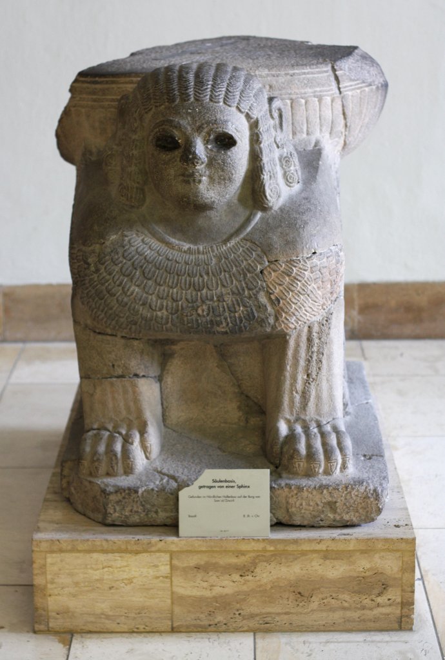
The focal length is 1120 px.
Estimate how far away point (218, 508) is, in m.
2.59
